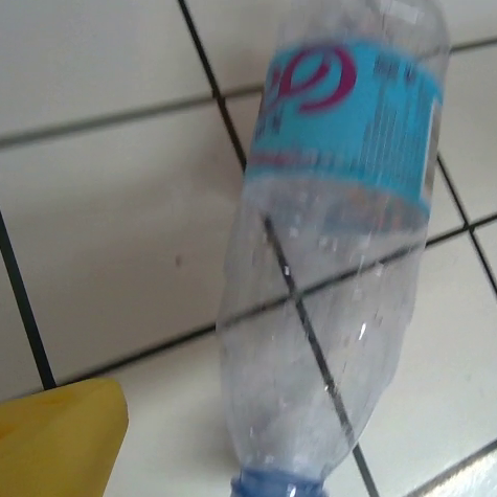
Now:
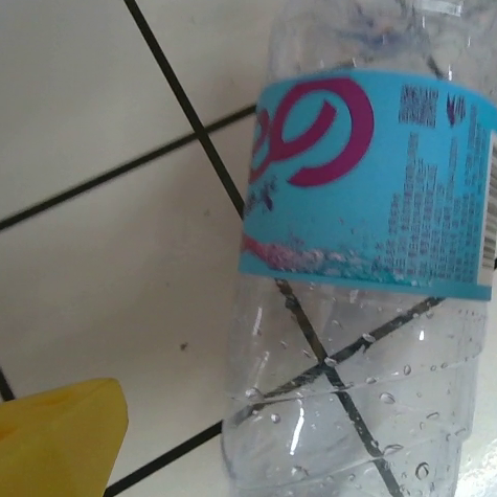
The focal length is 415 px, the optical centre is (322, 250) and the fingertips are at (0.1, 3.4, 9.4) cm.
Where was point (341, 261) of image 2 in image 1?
[328, 161]
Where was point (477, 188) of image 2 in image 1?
[423, 129]
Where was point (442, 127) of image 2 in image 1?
[401, 84]
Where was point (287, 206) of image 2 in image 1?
[291, 128]
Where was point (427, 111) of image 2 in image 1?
[392, 72]
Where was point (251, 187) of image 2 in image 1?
[263, 120]
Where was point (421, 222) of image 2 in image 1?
[384, 142]
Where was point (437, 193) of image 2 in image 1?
[396, 126]
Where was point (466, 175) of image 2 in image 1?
[415, 119]
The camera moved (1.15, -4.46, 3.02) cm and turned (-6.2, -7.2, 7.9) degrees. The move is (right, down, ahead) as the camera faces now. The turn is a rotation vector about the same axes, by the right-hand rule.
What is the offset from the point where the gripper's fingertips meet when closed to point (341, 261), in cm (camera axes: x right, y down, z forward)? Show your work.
Same point in image 1: (328, 161)
Lens distortion: small
Corrected for the turn = (328, 161) rotated by (6.2, 7.2, -7.9) degrees = (365, 108)
Parallax in y = 108 - 261 = -153 px
Pixels from centre = 108 - 250 = -142 px
Depth = (focal length * move down - pixels from centre * move ahead) / parallax = (415 * (-4.46) - (-142) * 3.02) / (-153) = (-1850.9 - (-428.84)) / (-153) = -1422.06 / (-153) = 9.3 cm
Right of the camera = (x - centre x) * depth / focal length = (341 - 322) * 9.3 / 415 = 0.4 cm
Down from the camera = (y - centre y) * depth / focal length = (261 - 250) * 9.3 / 415 = 0.2 cm
From the fingertips = (right, down, depth) - fingertips = (0.4, 0.2, 9.3) - (0.1, 3.4, 9.4) = (0.3, -3.2, -0.1) cm
Between the fingers? no
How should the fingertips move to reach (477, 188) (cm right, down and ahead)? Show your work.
Same point in image 1: (423, 129)
Lens distortion: small
Corrected for the turn = (423, 129) rotated by (6.2, 7.2, -7.9) degrees = (463, 55)
Parallax in y = 55 - 188 = -133 px
Pixels from centre = 55 - 250 = -195 px
Depth = (focal length * move down - pixels from centre * move ahead) / parallax = (415 * (-4.46) - (-195) * 3.02) / (-133) = (-1850.9 - (-588.9)) / (-133) = -1262 / (-133) = 9.5 cm
Right of the camera = (x - centre x) * depth / focal length = (477 - 322) * 9.5 / 415 = 3.5 cm
Down from the camera = (y - centre y) * depth / focal length = (188 - 250) * 9.5 / 415 = -1.4 cm
From the fingertips = (right, down, depth) - fingertips = (3.5, -1.4, 9.5) - (0.1, 3.4, 9.4) = (3.4, -4.8, 0.1) cm
Between the fingers? no
